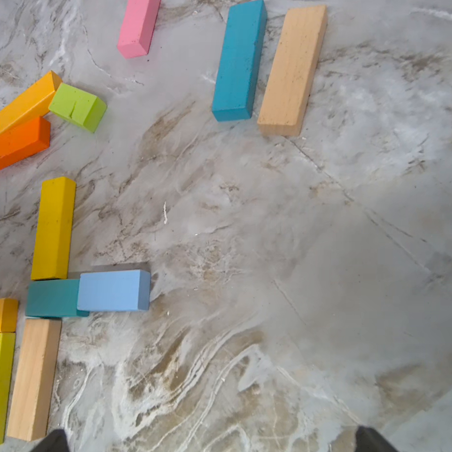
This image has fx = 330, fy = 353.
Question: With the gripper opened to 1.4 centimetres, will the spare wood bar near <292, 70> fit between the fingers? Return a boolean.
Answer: False

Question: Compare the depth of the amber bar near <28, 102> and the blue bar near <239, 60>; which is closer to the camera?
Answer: The blue bar

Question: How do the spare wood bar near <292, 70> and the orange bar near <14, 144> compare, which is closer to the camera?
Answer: The spare wood bar

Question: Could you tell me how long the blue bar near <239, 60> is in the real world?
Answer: 9.5 centimetres

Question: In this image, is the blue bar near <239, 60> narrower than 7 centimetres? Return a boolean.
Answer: True

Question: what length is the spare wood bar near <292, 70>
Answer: 9.4 centimetres

